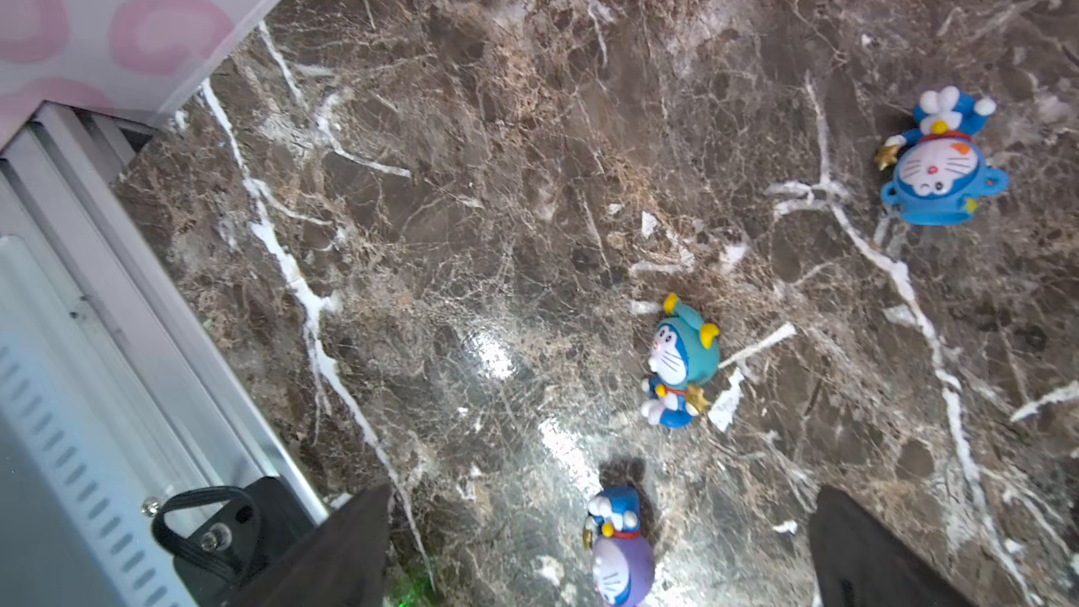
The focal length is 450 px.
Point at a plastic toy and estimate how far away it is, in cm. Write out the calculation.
Position in the image: (683, 363)
Endpoints: (667, 427), (695, 310)
Apparent size = sqrt((695 - 667)^2 + (427 - 310)^2) = 120 px
Physical size ≈ 4.8 cm
Distance = focal length * physical size / apparent size = 450 * 4.8 / 120 = 18.0 cm
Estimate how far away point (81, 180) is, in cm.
23.9
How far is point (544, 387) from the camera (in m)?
0.21
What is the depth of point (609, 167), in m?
0.21
